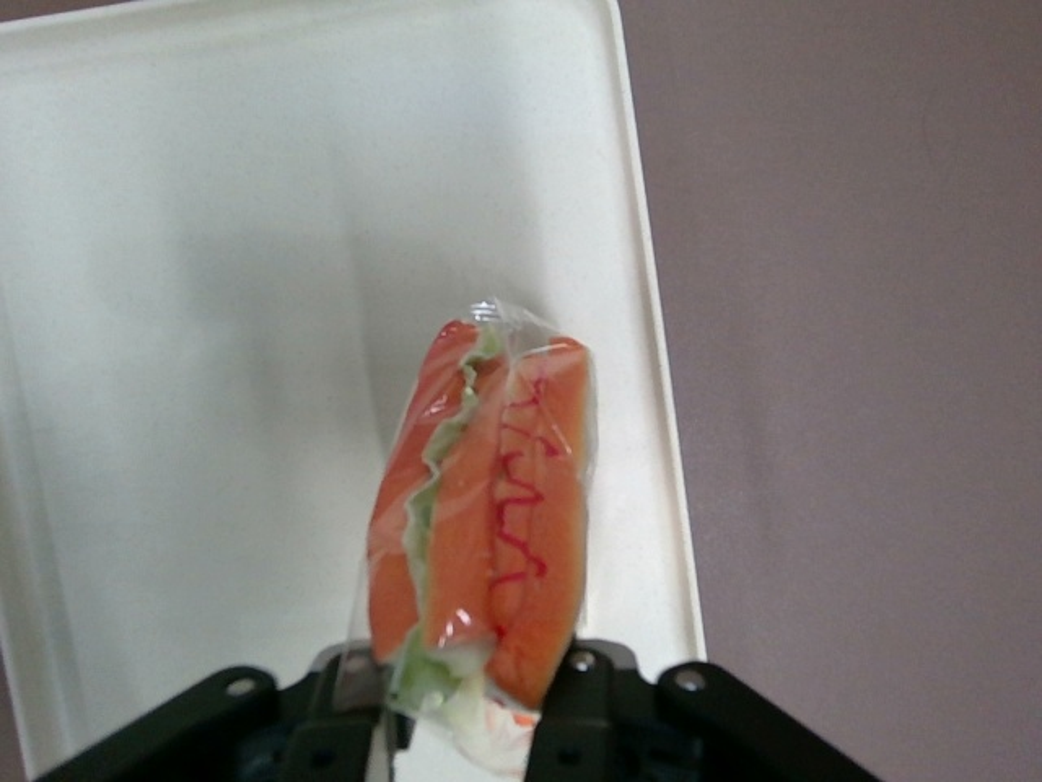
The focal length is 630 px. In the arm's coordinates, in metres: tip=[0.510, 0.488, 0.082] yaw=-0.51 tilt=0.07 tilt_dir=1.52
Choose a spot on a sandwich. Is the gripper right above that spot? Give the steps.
Sandwich: at (482, 507)
Where the gripper would land: (488, 607)
Error right in the image ≈ 0.002 m
Error up in the image ≈ 0.030 m
Image right, in the arm's axes = (cos(yaw), sin(yaw)) = (cos(-0.51), sin(-0.51)) = (0.873, -0.488)
Image up, in the arm's axes = (-sin(yaw), cos(yaw)) = (0.488, 0.873)
Move = error right × image right + error up × image up = 0.002 × (0.873, -0.488) + 0.030 × (0.488, 0.873) = (0.016, 0.025) m
New position = tip + move = (0.510, 0.488) + (0.016, 0.025) = (0.526, 0.513) m
Distance to move = √(0.016² + 0.025²) = 0.030 m
Lined up (within 0.02 m)? 0.030 ≥ 0.02, so no
